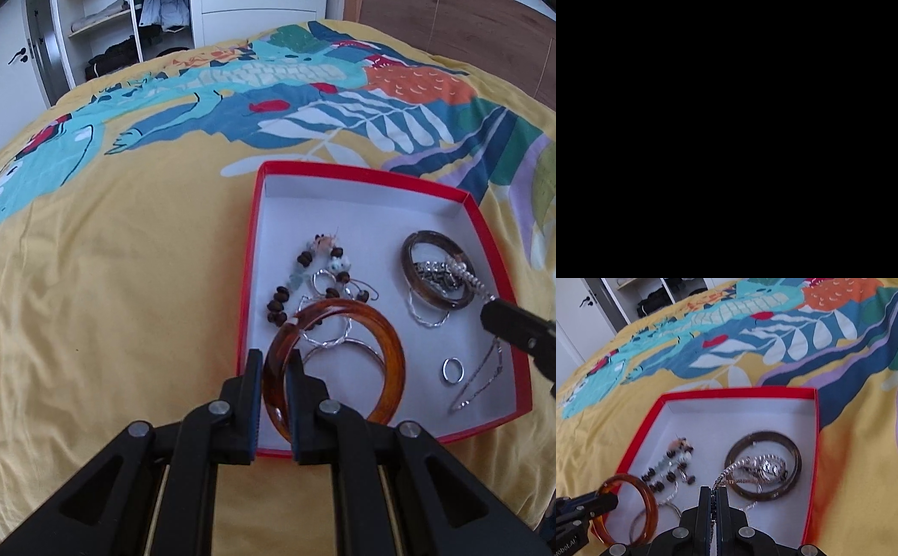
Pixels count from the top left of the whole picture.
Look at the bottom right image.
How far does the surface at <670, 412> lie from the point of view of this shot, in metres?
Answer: The depth is 0.287 metres.
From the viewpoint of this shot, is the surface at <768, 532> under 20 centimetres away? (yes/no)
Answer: Yes.
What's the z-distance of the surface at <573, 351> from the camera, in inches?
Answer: Roughly 73.3 inches from the viewpoint.
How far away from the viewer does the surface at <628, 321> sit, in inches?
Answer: The camera is 52.1 inches from the surface at <628, 321>.
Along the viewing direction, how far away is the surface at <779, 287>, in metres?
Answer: The depth is 0.598 metres.
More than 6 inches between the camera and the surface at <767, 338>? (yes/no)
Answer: Yes.
